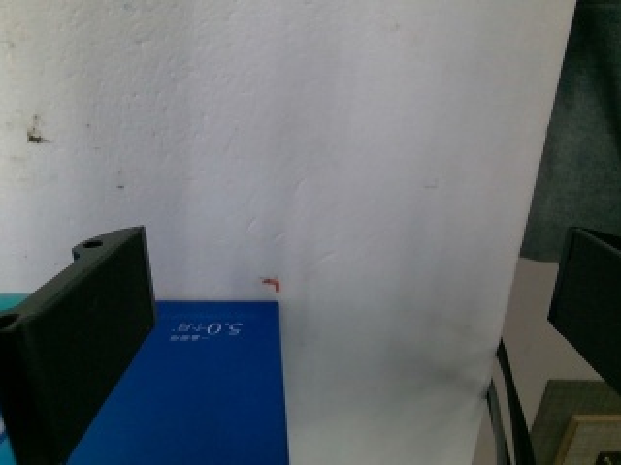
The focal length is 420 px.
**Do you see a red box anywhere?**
nope

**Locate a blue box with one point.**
[185, 386]

